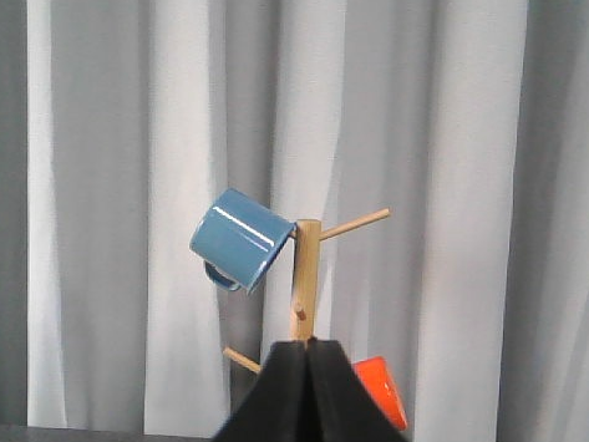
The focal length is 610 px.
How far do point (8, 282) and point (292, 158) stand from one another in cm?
36.5

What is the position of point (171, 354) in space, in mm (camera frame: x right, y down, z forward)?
(-143, 154, 710)

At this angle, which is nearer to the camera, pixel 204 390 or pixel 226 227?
pixel 226 227

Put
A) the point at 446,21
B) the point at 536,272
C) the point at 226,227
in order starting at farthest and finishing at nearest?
the point at 536,272 → the point at 446,21 → the point at 226,227

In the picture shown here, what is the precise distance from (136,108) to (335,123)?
0.224 m

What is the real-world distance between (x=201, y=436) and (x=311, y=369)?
672 millimetres

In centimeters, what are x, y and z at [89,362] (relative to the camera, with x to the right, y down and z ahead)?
(-24.1, 16.7, 72.4)

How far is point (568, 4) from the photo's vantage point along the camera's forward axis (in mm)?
624

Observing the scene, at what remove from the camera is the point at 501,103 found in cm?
62.3

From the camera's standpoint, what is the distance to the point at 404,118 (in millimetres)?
666

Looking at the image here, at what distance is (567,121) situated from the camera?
2.086 feet

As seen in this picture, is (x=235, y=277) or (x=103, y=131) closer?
(x=235, y=277)

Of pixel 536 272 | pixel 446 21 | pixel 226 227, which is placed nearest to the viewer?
pixel 226 227

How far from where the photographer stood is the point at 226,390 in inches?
28.15

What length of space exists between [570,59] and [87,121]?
50.8 centimetres

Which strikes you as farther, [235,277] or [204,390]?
[204,390]

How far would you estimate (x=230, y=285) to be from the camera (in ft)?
1.851

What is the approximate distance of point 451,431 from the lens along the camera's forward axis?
698 mm

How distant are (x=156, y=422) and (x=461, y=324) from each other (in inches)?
14.66

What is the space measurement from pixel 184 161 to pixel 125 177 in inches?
3.46

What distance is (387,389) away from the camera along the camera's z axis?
0.523 m

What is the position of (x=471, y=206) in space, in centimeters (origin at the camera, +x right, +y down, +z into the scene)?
(18.6, -1.6, 64.6)

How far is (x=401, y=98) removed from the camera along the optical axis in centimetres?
66.0
